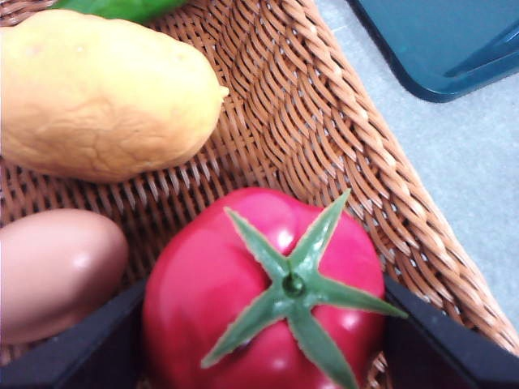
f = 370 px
(1) How should the TCP move vertically in its camera image, up or down, to point straight at the yellow-orange fruit?
Solution: up
(2) how far is the hand from the tomato at the finger tips
Report lengths in centimeters. Leave out the unit.
Solution: 3.6
(3) What is the projected distance from the fingertips to the yellow-orange fruit along the approach direction, in centimeters? Leave out the unit.
Solution: 2.8
(4) Do we move right or left to line up with the yellow-orange fruit?
Solution: left
